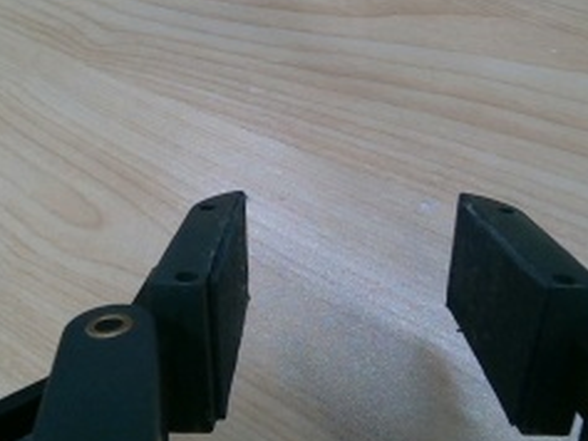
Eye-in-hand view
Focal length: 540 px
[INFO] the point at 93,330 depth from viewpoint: 6.8 cm
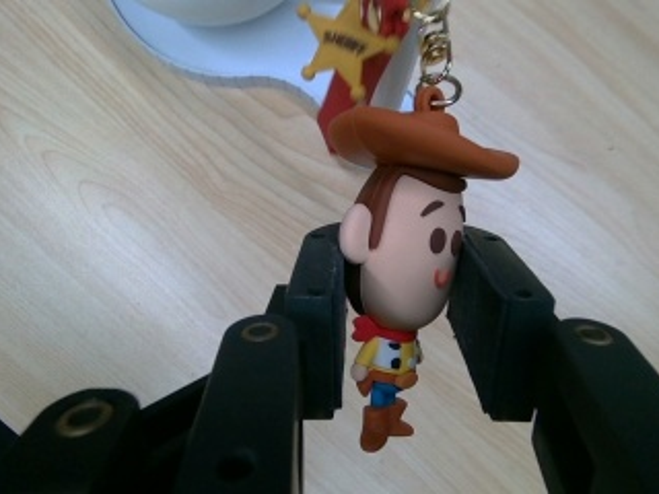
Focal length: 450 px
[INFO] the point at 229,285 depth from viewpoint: 28.8 cm
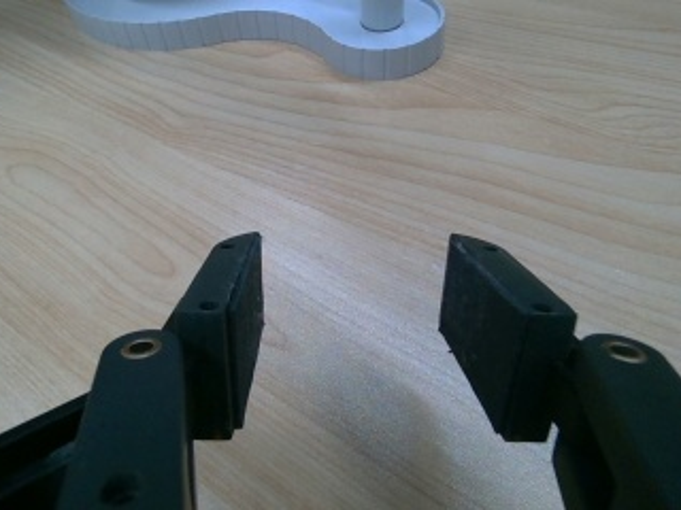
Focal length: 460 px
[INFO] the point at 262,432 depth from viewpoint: 12.1 cm
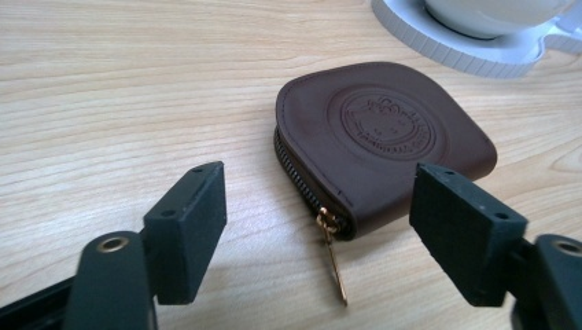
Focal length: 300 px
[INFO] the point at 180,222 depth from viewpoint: 6.7 cm
